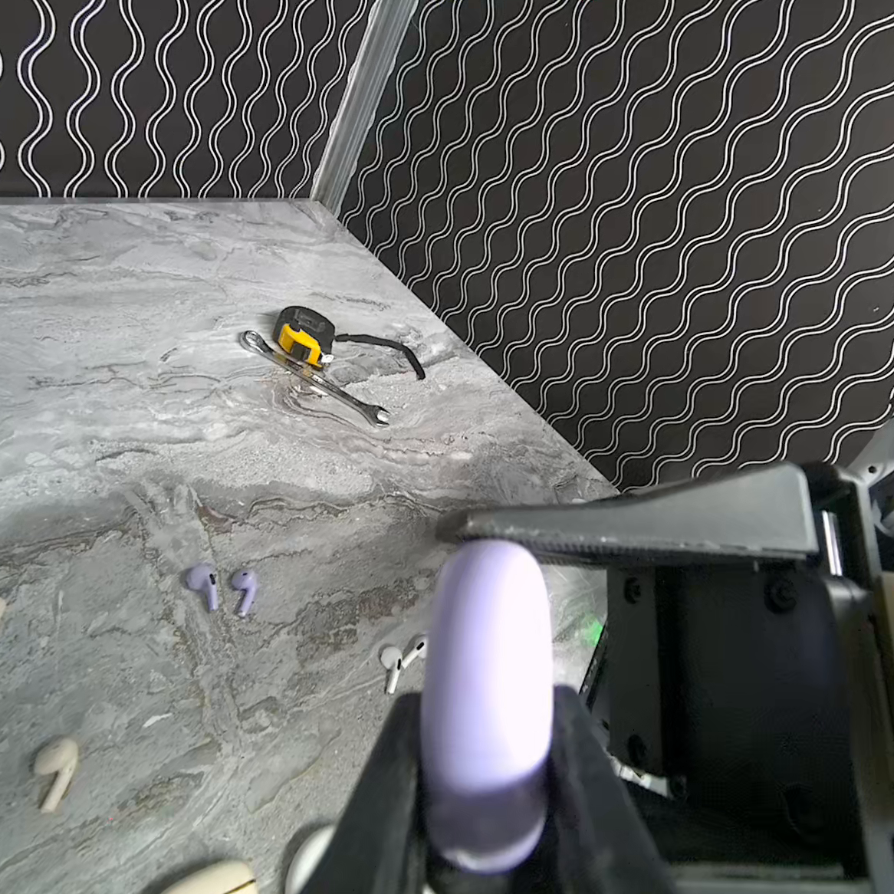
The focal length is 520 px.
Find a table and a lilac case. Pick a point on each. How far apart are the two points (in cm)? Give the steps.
Table: at (9, 354), depth ≈ 40.8 cm
Lilac case: at (487, 618), depth ≈ 8.2 cm
Gap in the image plane ≈ 39.2 cm
Depth gap = 40.8 - 8.2 = 32.6 cm
Total distance = √(gap in the image plane² + depth gap²) = √(39.2² + 32.6²) = 51.0 cm
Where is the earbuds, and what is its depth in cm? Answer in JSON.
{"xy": [249, 586], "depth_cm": 38.6}
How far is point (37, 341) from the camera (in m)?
0.43
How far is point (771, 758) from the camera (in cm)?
11.5
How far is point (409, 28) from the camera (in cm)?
76.7
